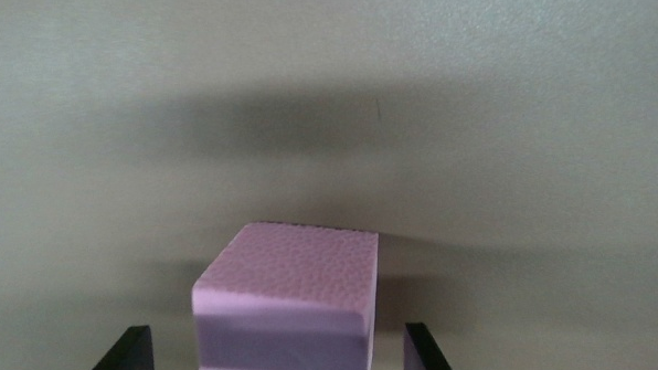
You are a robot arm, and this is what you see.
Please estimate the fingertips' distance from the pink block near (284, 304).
38 millimetres
